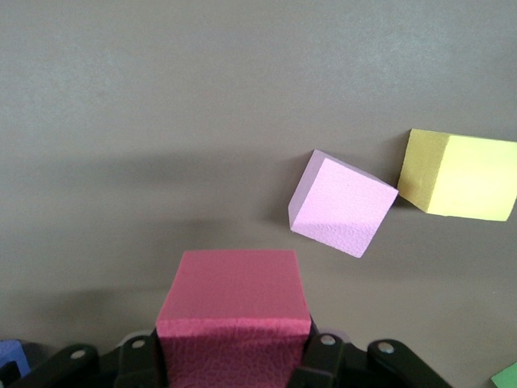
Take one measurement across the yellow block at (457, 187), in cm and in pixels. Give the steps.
True span ≈ 5.8 cm
Opposite edges: (454, 215), (464, 136)
Span in pixels = sqrt((464 - 454)^2 + (215 - 136)^2) = 80 px
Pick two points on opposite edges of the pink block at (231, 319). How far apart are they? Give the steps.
True span ≈ 5.7 cm
Opposite edges: (157, 319), (309, 319)
Span in pixels = 309 - 157 = 152 px
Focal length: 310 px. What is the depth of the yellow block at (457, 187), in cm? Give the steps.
Distance from the camera = focal length * true span / span in pixels = 310 * 5.8 / 80 = 22.5 cm
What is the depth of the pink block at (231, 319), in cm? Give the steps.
Distance from the camera = focal length * true span / span in pixels = 310 * 5.7 / 152 = 11.6 cm
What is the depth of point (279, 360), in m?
0.120
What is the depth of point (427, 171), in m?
0.238
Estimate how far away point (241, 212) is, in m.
0.301
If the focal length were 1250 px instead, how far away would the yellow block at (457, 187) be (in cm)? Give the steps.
Distance from the camera = focal length * true span / span in pixels = 1250 * 5.8 / 80 = 90.6 cm
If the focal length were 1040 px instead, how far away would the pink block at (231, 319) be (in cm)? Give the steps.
Distance from the camera = focal length * true span / span in pixels = 1040 * 5.7 / 152 = 39.0 cm
